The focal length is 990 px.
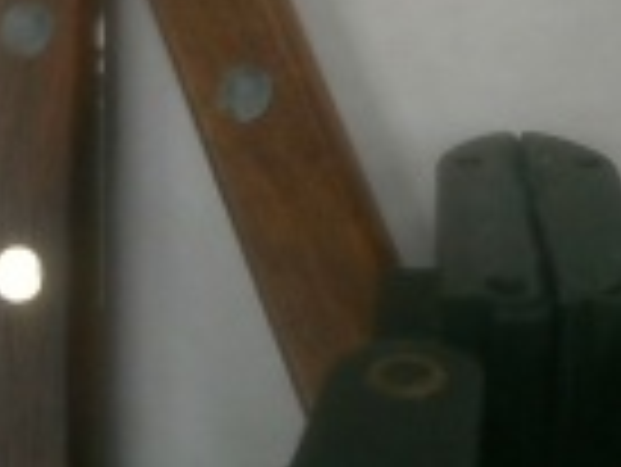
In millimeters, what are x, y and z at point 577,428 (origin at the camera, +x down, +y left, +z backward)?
(15, -21, -76)

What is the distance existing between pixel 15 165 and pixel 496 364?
0.064 metres

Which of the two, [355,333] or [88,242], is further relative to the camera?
[88,242]

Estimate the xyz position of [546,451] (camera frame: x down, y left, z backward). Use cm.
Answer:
(1.7, -1.9, -7.7)

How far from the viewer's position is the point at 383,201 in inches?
4.48

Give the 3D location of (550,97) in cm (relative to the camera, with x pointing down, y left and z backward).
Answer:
(-1.5, -2.7, -10.9)

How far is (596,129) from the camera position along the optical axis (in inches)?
4.27

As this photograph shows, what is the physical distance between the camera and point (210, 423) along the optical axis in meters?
0.119

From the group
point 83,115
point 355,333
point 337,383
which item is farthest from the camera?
point 83,115

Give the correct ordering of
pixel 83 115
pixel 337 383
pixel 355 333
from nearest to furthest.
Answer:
pixel 337 383 → pixel 355 333 → pixel 83 115

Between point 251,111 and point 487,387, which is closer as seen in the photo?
point 487,387

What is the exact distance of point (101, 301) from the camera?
12.0cm

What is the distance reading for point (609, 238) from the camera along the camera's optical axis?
0.258 feet

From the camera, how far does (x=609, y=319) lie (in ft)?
0.239

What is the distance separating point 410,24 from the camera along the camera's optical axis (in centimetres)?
11.2

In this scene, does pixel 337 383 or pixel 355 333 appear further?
pixel 355 333

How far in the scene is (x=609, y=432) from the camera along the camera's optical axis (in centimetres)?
7.6

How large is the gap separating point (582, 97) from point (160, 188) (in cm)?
5.0

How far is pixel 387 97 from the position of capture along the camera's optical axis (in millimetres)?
113

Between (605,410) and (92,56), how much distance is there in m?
0.072

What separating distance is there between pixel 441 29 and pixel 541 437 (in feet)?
0.173

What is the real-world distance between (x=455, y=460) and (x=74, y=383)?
0.212 feet
